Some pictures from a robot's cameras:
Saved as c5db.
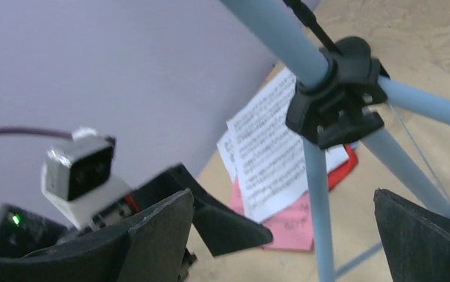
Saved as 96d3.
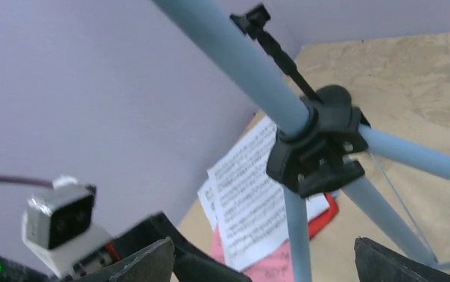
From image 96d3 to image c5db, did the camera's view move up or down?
down
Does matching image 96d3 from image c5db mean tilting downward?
no
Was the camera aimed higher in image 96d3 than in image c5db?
yes
